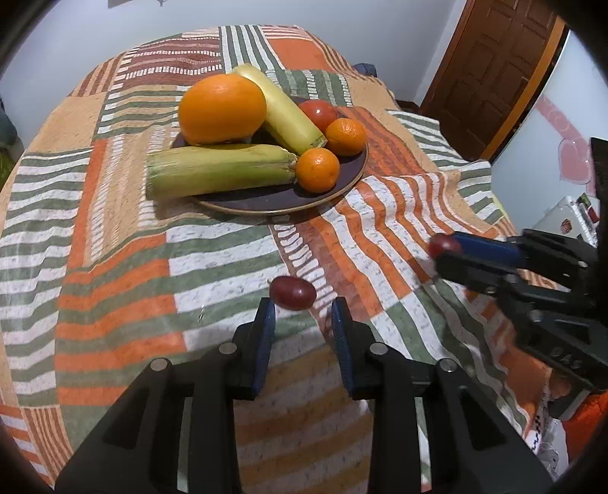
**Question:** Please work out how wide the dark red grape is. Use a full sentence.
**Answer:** From the image, the width of the dark red grape is estimated at 1.1 inches.

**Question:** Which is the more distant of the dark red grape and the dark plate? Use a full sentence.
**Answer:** Of the dark red grape and the dark plate, the one sitting further away is the dark plate.

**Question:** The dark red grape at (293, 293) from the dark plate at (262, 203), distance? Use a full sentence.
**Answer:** A straight line from the dark red grape to the dark plate would be 2.8 inches long.

